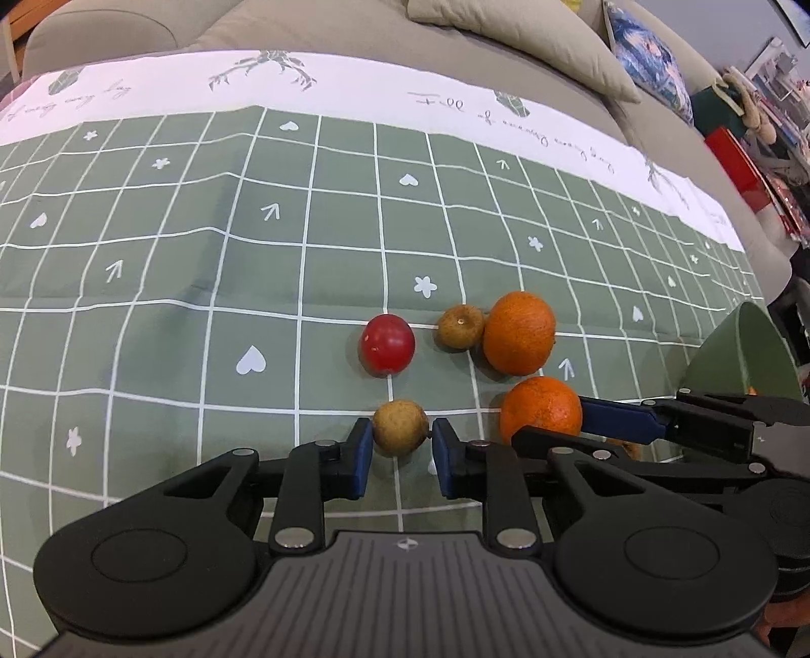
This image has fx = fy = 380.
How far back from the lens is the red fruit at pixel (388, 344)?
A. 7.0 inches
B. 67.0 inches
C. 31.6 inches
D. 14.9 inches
A
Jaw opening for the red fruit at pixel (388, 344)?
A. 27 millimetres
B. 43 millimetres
A
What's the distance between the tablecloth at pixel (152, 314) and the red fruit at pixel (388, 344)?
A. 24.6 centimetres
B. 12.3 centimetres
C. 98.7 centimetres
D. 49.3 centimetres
B
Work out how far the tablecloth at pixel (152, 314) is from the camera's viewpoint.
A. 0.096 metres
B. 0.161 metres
B
